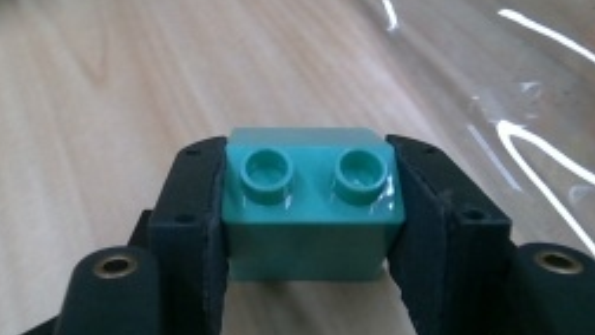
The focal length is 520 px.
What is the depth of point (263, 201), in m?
0.084
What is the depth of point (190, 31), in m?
0.154
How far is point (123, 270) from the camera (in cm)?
6.9
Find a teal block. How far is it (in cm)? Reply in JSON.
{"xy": [310, 182], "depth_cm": 8.7}
